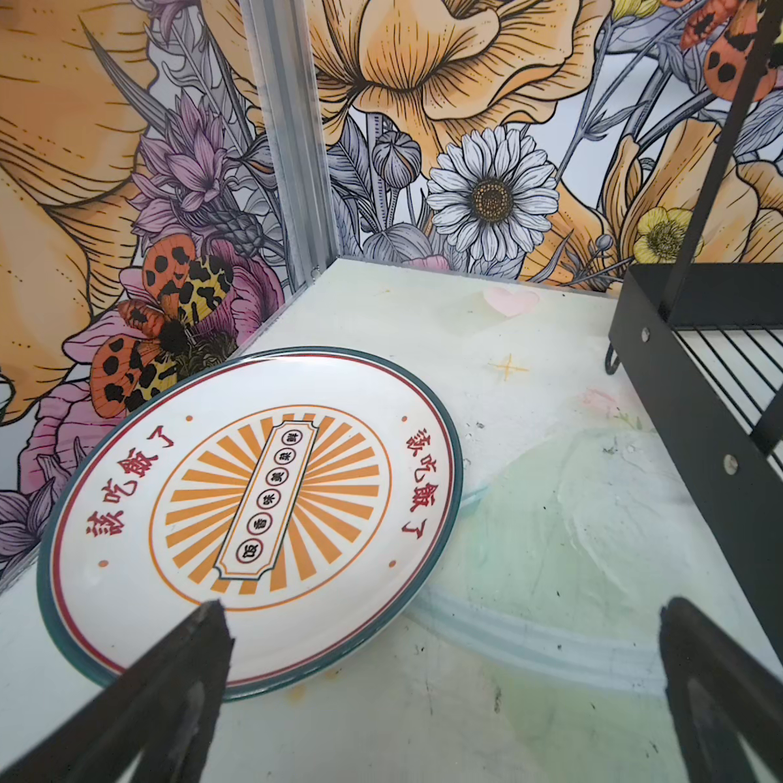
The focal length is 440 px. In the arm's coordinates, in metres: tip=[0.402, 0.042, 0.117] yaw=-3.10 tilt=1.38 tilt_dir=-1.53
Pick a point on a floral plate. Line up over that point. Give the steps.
Floral plate: pixel (273, 491)
Going straight down, the gripper lands at: (440, 777)
Gap right in the image ~ -0.091 m
Gap up in the image ~ 0.114 m
Image right, in the arm's axes = (cos(yaw), sin(yaw)) = (cos(-3.10), sin(-3.10)) = (-0.999, -0.042)
Image up, in the arm's axes = (-sin(yaw), cos(yaw)) = (0.042, -0.999)
Move = gap right * image right + gap up * image up = -0.091 * (-0.999, -0.042) + 0.114 * (0.042, -0.999) = (0.096, -0.110) m
Goal = tip + move = (0.402, 0.042) + (0.096, -0.110) = (0.498, -0.068) m
Length of the move = sqrt(0.096**2 + (-0.110)**2) = 0.146 m
Lined up already (within 0.02 m)? 0.146 >= 0.02, so no
